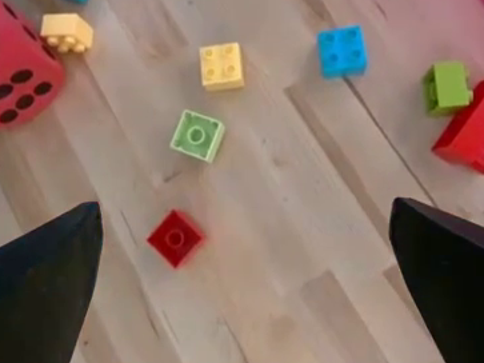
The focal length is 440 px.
**Question:** Would you say the gripper sits to the left of the pale green block seen at 198,138? Write 1 for yes and 0 for no.
**Answer:** 0

**Question:** Should the gripper move right or left so that it ends up closer to the small red square block seen at 178,235?
**Answer:** Left

**Question:** Going by the picture alone, is the yellow block seen at 222,66 up or down from the small red square block seen at 178,235? One word.
**Answer:** Up

